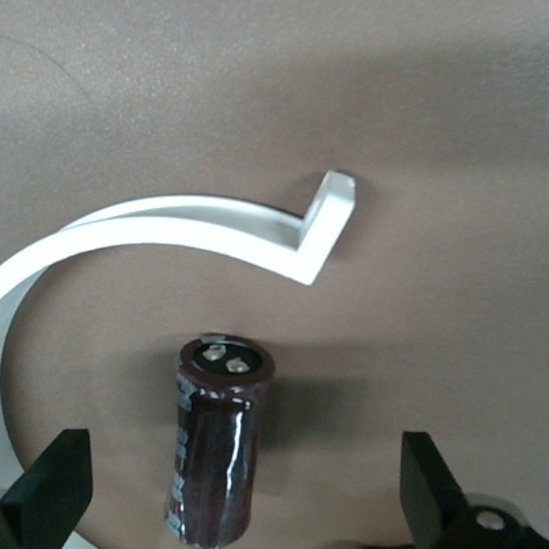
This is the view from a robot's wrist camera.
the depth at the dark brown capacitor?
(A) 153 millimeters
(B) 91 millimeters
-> A
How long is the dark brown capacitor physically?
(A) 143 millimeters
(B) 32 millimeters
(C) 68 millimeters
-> C
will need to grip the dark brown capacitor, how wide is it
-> 24 millimeters
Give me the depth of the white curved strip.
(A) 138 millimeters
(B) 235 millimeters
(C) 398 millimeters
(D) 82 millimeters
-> A
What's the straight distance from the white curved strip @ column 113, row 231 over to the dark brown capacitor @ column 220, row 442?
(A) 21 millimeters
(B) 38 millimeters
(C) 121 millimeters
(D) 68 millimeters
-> D
